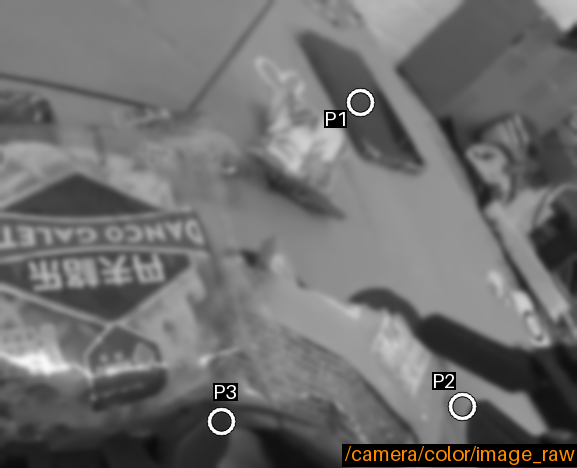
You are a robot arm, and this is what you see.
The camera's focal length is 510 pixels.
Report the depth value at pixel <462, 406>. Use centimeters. 26.5
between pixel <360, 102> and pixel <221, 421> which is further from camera pixel <360, 102>
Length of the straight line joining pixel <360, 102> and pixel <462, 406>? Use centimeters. 25.5
